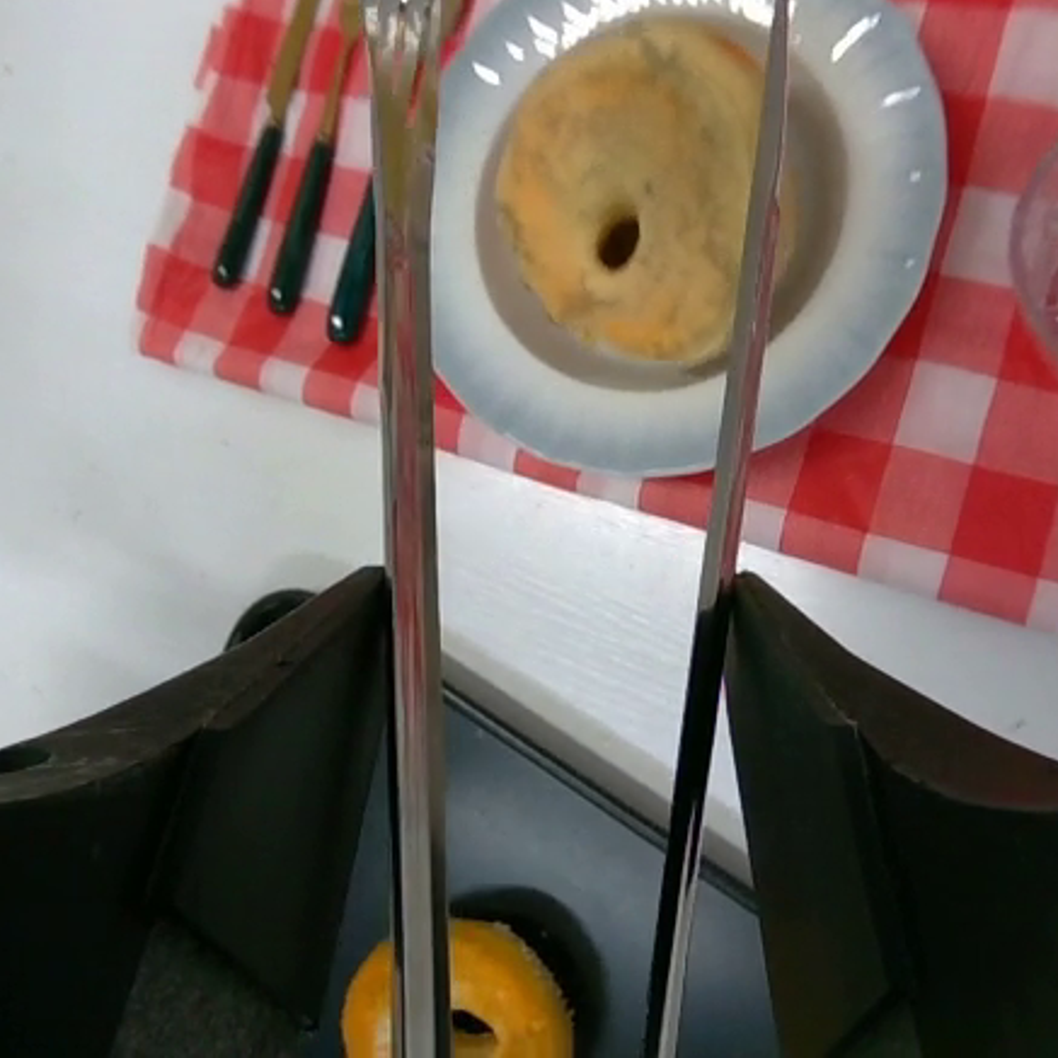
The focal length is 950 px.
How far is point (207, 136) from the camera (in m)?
0.468
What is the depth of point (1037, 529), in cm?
31.9
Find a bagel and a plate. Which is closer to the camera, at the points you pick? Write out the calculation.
Bagel: pixel (628, 156), depth ≈ 30.8 cm
Plate: pixel (579, 405), depth ≈ 35.4 cm
Depths: 30.8 < 35.4
Closer: bagel
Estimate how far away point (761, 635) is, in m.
0.116
